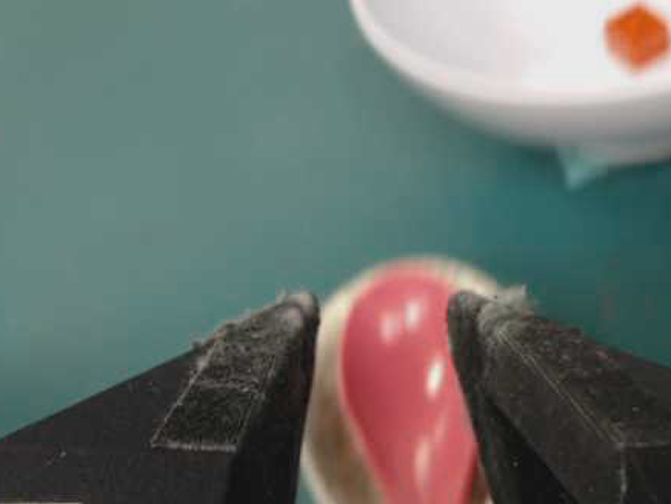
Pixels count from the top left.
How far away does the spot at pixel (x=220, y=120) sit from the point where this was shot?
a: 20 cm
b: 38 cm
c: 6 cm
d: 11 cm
b
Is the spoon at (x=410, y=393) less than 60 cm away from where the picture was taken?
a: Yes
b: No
a
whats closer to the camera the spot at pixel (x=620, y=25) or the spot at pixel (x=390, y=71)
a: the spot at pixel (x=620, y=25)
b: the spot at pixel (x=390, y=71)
a
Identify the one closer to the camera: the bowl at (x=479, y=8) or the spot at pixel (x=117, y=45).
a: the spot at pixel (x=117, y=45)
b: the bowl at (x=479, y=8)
b
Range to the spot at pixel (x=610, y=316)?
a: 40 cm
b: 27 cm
b
